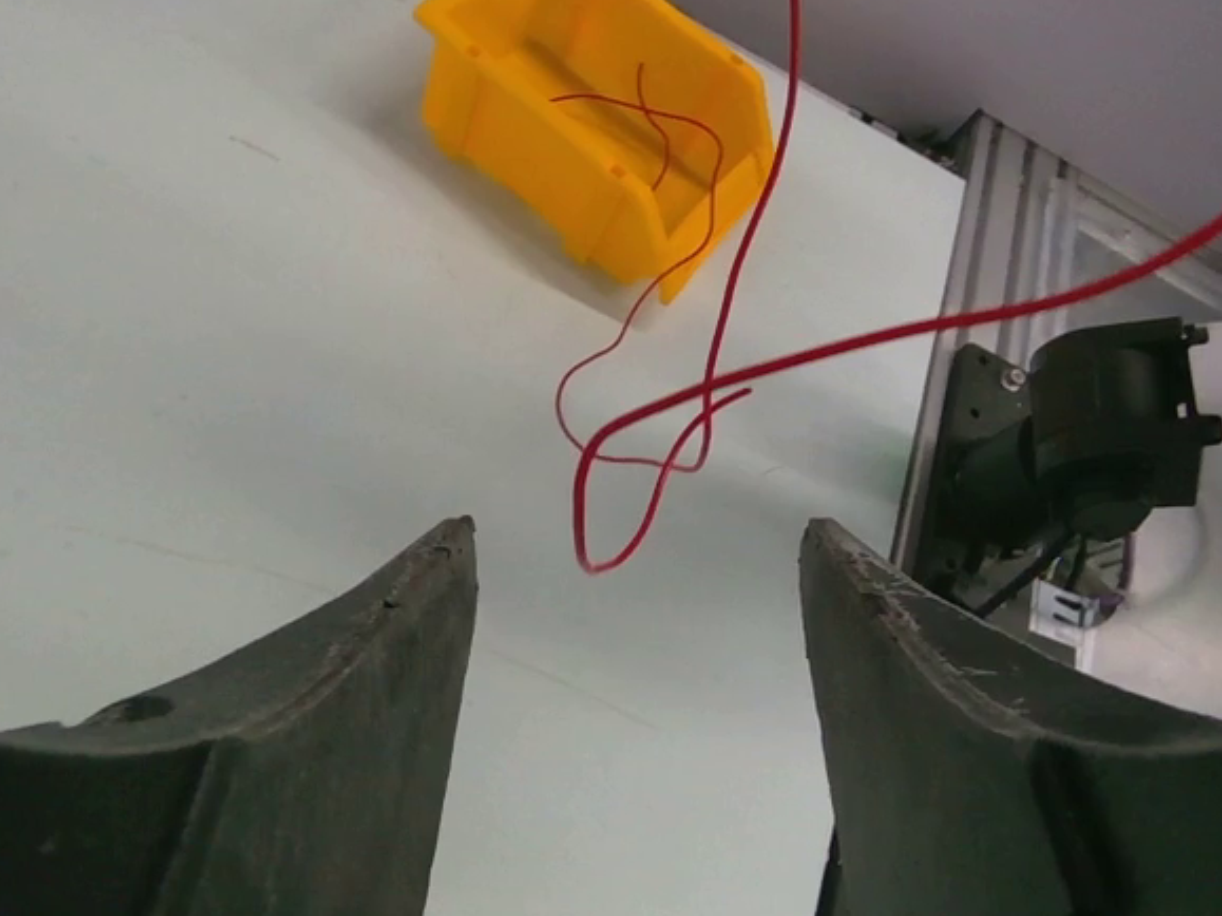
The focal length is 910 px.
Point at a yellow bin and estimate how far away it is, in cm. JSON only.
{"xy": [551, 20], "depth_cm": 52.0}
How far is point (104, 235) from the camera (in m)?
0.412
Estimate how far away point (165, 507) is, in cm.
37.6
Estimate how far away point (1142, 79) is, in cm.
60.3
